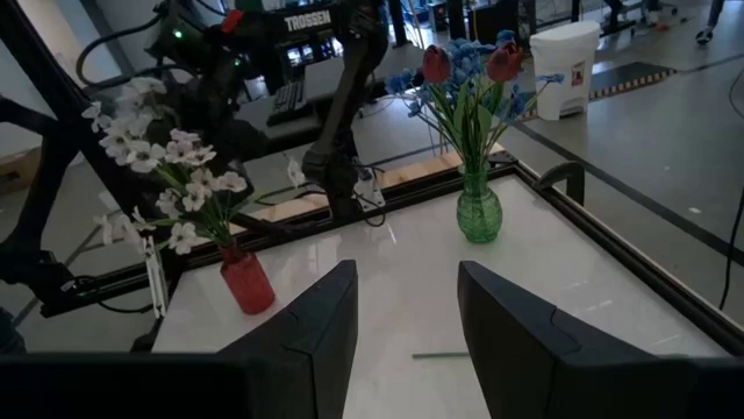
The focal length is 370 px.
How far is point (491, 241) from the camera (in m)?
0.634
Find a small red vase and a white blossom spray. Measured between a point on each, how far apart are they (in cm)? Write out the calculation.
Small red vase: pixel (248, 281), depth ~ 59.2 cm
White blossom spray: pixel (163, 163), depth ~ 45.4 cm
Difference in the image plane ~ 17.9 cm
Depth difference = 59.2 - 45.4 = 13.8 cm
Straight-line distance = sqrt(difference in the image plane**2 + depth difference**2) = sqrt(17.9**2 + 13.8**2) = 22.6 cm
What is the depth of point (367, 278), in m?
0.629
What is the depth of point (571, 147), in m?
2.590
